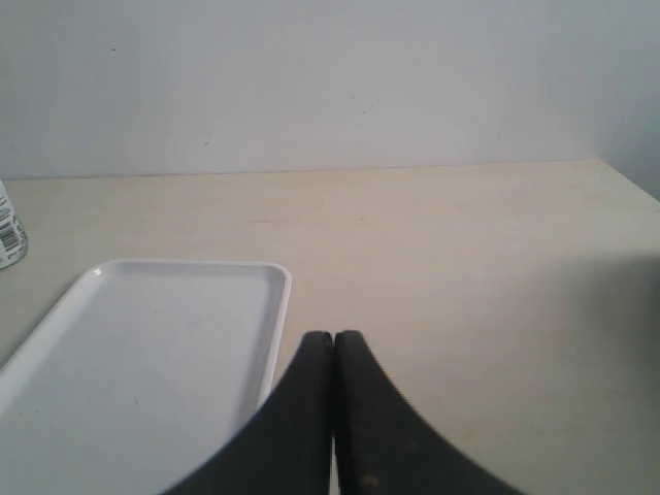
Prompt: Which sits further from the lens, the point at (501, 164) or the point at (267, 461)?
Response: The point at (501, 164).

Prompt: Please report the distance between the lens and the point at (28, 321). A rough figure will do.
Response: About 43 centimeters.

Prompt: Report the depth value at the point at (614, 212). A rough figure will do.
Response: About 58 centimeters.

